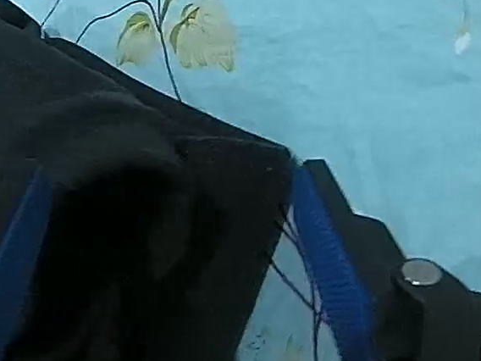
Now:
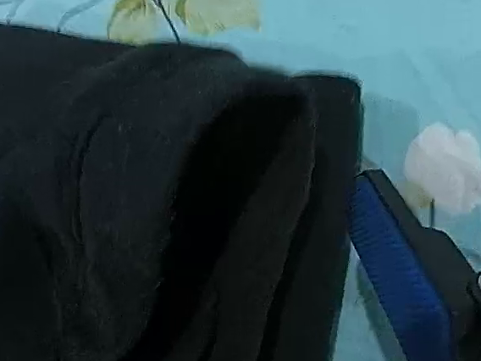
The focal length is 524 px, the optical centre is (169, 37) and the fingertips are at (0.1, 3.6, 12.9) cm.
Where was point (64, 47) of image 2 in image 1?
[53, 68]
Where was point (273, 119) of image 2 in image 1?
[153, 188]
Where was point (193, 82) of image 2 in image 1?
[91, 147]
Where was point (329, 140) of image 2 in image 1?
[229, 199]
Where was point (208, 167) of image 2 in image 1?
[96, 214]
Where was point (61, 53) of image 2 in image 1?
[44, 77]
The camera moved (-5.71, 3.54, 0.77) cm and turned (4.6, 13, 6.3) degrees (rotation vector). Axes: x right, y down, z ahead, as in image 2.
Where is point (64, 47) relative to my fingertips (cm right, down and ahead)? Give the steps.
Same point in image 1: (53, 68)
Lens distortion: small
With the camera's turn undone = (53, 68) rotated by (-4.6, -13, -6.3) degrees = (-75, 136)
Parallax in x = -75 - 64 = -139 px
Pixels from centre = -75 - 169 = -244 px
Depth = (focal length * move right - pixels from centre * move ahead) / parallax = (524 * (-5.71) - (-244) * 0.77) / (-139) = (-2992.04 - (-187.88)) / (-139) = -2804.16 / (-139) = 20.2 cm
Right of the camera = (x - centre x) * depth / focal length = (64 - 169) * 20.2 / 524 = -4.0 cm
Down from the camera = (y - centre y) * depth / focal length = (47 - 37) * 20.2 / 524 = 0.4 cm
Offset = (right, down, depth) - fingertips = (-4.0, 0.4, 20.2) - (0.1, 3.6, 12.9) = (-4.1, -3.2, 7.3) cm
If I closed now, would that point be between the fingertips? no
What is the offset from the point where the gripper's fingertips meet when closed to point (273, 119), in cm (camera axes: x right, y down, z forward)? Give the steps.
Same point in image 1: (153, 188)
Lens distortion: small
With the camera's turn undone = (153, 188) rotated by (-4.6, -13, -6.3) degrees = (49, 248)
Parallax in x = 49 - 273 = -224 px
Pixels from centre = 49 - 169 = -120 px
Depth = (focal length * move right - pixels from centre * move ahead) / parallax = (524 * (-5.71) - (-120) * 0.77) / (-224) = (-2992.04 - (-92.4)) / (-224) = -2899.64 / (-224) = 12.9 cm
Right of the camera = (x - centre x) * depth / focal length = (273 - 169) * 12.9 / 524 = 2.6 cm
Down from the camera = (y - centre y) * depth / focal length = (119 - 37) * 12.9 / 524 = 2.0 cm
Offset = (right, down, depth) - fingertips = (2.6, 2.0, 12.9) - (0.1, 3.6, 12.9) = (2.5, -1.6, 0.0) cm
If I closed now, would that point be between the fingertips? maybe
